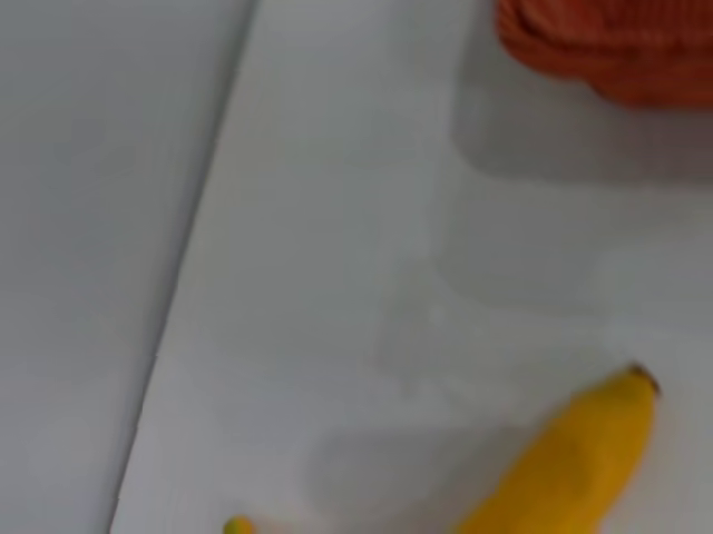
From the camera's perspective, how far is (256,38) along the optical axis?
385 mm

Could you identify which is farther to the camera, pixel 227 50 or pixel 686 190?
pixel 227 50

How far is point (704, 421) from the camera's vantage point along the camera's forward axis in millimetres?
261

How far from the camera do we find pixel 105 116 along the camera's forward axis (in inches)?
15.47

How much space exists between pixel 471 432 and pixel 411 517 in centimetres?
4.4

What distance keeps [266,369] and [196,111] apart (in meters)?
0.153

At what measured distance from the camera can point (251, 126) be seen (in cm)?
37.6

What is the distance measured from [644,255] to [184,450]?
9.19 inches

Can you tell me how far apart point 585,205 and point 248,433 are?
0.190 metres

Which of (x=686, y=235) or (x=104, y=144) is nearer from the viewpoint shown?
(x=686, y=235)

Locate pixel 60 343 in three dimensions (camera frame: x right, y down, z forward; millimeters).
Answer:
(-157, 40, 372)

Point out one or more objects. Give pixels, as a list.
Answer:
- basket (624,50)
- banana (568,461)

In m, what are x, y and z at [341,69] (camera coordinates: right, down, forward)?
(-0.004, -0.108, 0.365)

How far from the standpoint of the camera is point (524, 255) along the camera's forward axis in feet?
0.997

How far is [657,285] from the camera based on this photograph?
0.280m

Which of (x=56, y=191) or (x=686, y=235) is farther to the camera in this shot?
(x=56, y=191)

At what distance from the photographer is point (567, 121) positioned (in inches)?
12.08

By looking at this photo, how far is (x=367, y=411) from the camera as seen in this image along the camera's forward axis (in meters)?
0.313
